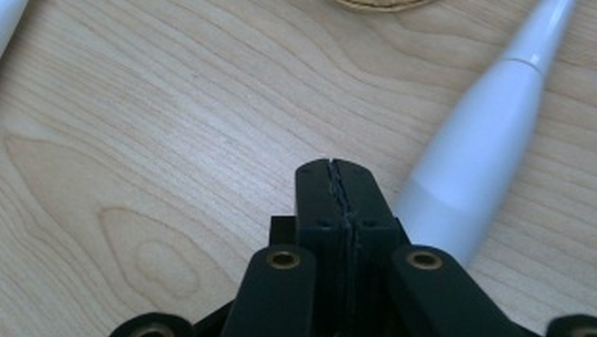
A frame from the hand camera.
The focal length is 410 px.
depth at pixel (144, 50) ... 17 cm
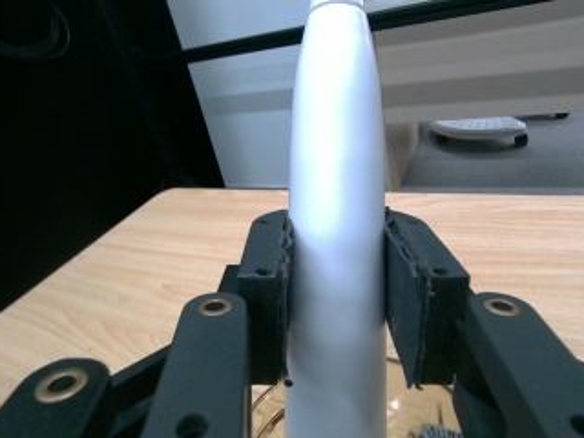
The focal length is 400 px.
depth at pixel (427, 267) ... 7 cm
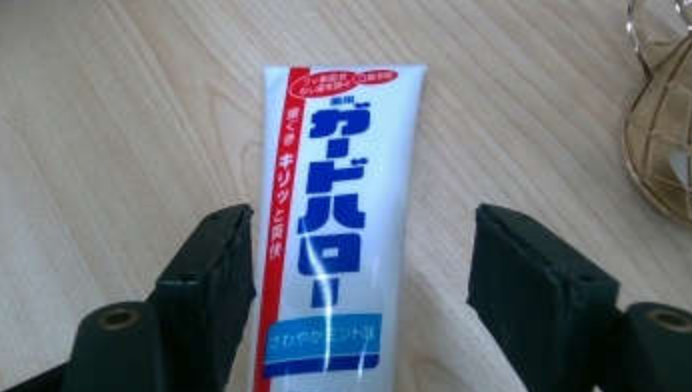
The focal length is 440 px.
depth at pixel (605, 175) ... 16 cm
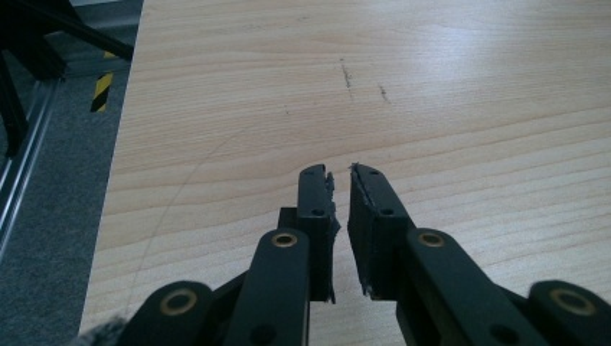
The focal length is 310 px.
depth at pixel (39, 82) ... 125 cm
